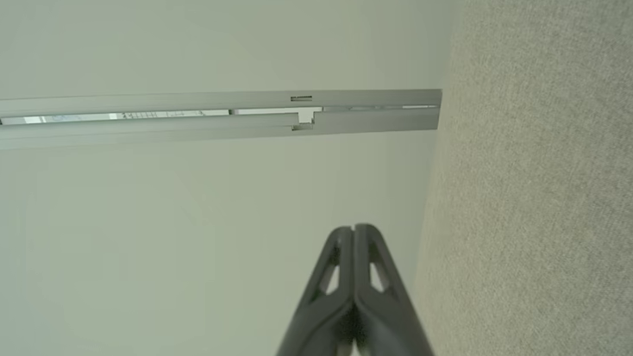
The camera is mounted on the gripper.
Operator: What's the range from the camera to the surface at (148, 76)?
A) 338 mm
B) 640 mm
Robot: B
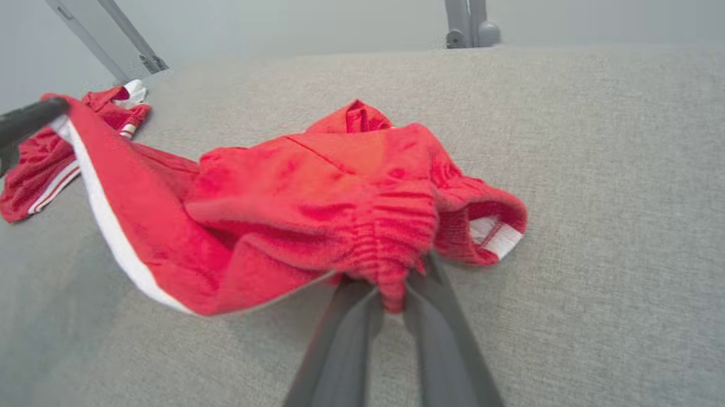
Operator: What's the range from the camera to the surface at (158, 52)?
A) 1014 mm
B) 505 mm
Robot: A
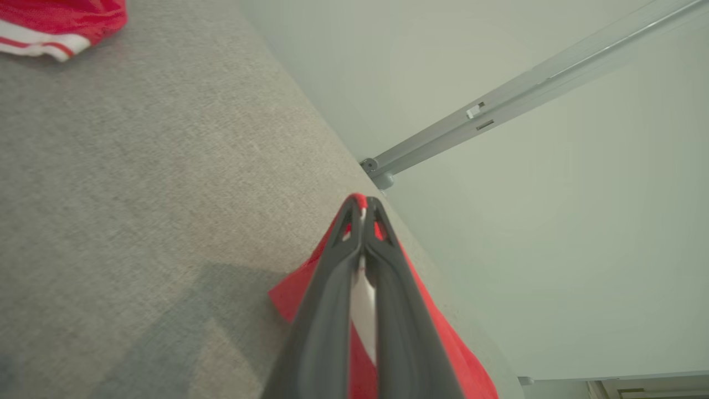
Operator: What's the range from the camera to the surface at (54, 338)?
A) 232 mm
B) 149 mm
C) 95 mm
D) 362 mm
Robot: C
